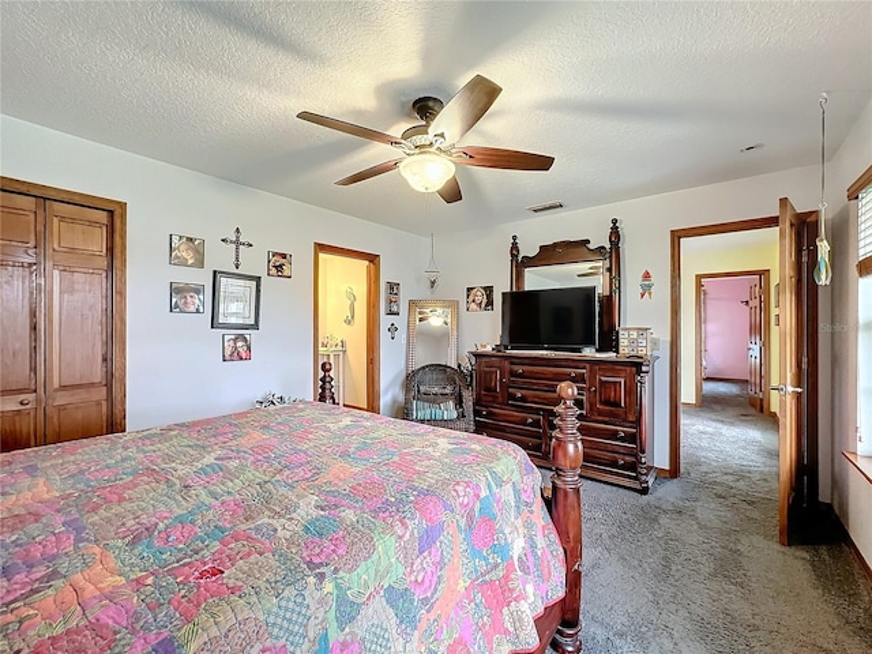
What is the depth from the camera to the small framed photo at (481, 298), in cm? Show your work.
Edge pixels: (465, 298), (493, 298)
Physical span across the view ≈ 34.3 cm
Span in the image = 493 − 465 = 28 px
Focal length ≈ 410 px
Depth = focal length × physical span / span in the image = 410 × 34.3 / 28 = 502.2 cm
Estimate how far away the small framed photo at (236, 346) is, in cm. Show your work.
Edge pixels: (222, 347), (251, 347)
Physical span across the view ≈ 24.8 cm
Span in the image = 251 − 222 = 29 px
Depth = focal length × physical span / span in the image = 410 × 24.8 / 29 = 350.6 cm
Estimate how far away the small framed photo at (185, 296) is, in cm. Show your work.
Edge pixels: (169, 297), (204, 297)
Physical span across the view ≈ 26.9 cm
Span in the image = 204 − 169 = 35 px
Depth = focal length × physical span / span in the image = 410 × 26.9 / 35 = 315.1 cm
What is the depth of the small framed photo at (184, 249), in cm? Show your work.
Edge pixels: (168, 251), (205, 251)
Physical span across the view ≈ 28.0 cm
Span in the image = 205 − 168 = 37 px
Depth = focal length × physical span / span in the image = 410 × 28.0 / 37 = 310.3 cm
